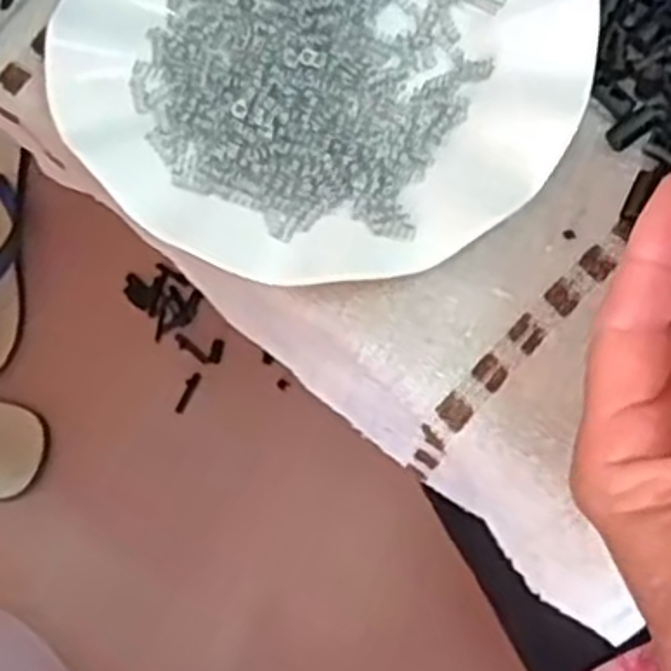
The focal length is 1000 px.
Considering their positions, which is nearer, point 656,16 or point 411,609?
point 656,16

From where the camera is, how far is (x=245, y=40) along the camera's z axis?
35.9 centimetres

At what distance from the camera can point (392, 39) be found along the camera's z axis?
361mm

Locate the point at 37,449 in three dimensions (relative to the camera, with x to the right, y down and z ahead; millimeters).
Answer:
(-242, 92, 851)

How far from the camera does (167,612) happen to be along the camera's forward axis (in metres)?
0.828

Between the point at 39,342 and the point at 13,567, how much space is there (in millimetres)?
181

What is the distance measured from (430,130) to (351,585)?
1.845ft

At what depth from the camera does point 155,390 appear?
0.863m

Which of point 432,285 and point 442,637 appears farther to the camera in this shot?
point 442,637

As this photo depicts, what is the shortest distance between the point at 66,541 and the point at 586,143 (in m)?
0.619

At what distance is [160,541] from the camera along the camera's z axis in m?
0.845

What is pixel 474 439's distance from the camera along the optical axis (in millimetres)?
337

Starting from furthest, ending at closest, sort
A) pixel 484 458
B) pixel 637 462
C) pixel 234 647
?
1. pixel 234 647
2. pixel 484 458
3. pixel 637 462

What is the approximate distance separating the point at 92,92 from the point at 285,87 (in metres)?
0.066

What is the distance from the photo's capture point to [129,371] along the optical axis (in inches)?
34.03

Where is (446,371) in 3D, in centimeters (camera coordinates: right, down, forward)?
(3.8, 1.2, 34.1)

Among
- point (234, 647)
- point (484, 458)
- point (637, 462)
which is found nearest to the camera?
point (637, 462)

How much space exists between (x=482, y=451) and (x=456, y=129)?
11.3 centimetres

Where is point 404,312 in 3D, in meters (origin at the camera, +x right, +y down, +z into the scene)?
(0.024, -0.008, 0.344)

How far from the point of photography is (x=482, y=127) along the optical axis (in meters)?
0.346

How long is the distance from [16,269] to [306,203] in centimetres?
58.1

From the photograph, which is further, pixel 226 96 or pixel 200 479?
pixel 200 479

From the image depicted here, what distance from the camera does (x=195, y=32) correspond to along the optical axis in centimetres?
36.4
